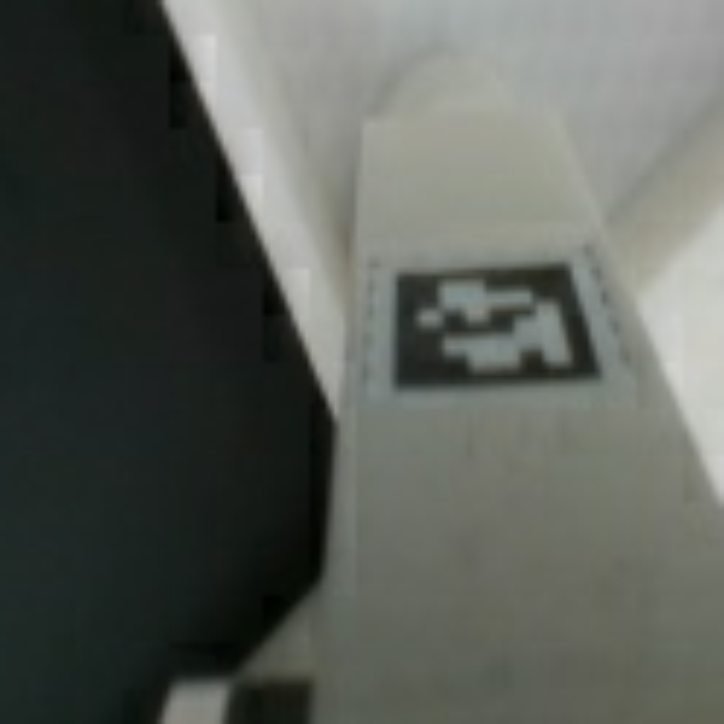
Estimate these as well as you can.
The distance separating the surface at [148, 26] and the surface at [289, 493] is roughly 0.06 m.
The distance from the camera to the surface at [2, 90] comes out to 0.17 m.
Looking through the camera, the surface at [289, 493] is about 0.19 m away.
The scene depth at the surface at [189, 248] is 0.18 m.
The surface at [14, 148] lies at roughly 0.18 m from the camera.
